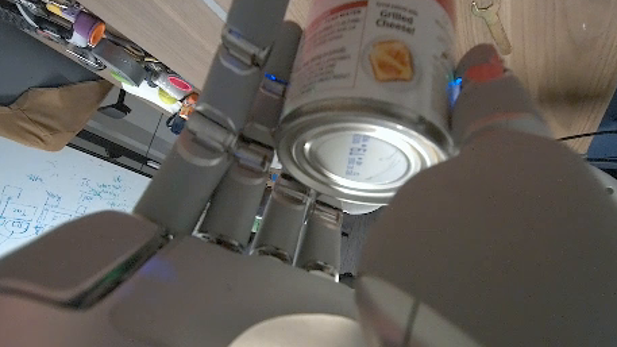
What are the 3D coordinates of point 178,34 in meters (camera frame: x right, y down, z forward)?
(-0.219, -0.217, 0.531)

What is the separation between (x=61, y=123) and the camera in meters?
1.607

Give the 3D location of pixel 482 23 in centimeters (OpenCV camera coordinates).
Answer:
(19.2, -15.2, 32.6)

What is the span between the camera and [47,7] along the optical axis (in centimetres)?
77.8

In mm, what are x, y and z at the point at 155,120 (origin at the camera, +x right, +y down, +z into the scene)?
(-1129, -357, 2309)

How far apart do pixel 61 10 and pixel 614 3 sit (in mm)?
1041

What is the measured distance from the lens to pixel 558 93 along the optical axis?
38.3 cm

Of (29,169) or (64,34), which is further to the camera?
(29,169)

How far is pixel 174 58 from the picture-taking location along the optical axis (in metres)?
0.616

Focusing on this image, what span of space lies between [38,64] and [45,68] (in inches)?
1.13

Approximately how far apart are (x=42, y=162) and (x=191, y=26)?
5.596 feet

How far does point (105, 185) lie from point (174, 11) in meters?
1.813

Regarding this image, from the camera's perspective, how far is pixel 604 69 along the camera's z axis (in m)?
0.328

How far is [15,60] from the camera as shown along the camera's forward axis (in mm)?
1399

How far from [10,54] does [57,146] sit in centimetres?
42.2

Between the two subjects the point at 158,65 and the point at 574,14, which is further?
the point at 158,65

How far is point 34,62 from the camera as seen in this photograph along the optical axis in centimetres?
144.8

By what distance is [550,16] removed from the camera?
294mm

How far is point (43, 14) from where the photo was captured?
0.799m

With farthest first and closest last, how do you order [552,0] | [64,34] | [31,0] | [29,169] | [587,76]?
[29,169] → [64,34] → [31,0] → [587,76] → [552,0]

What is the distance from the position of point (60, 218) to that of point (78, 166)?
0.281 metres

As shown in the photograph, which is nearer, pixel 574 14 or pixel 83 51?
pixel 574 14

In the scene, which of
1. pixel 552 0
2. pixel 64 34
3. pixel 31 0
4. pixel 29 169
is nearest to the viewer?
pixel 552 0
